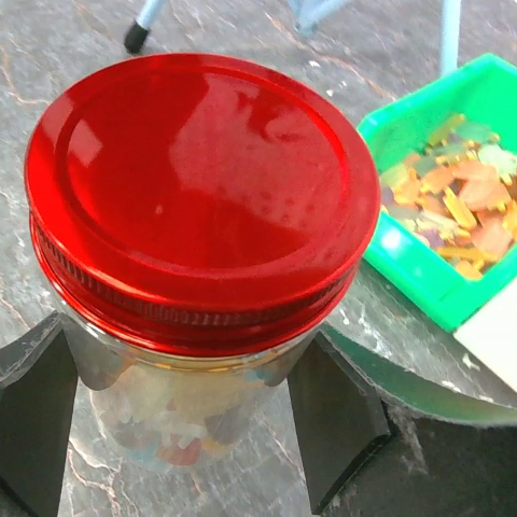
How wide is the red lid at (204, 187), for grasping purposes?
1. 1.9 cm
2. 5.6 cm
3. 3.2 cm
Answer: 2
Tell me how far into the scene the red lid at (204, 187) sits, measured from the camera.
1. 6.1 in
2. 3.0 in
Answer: 2
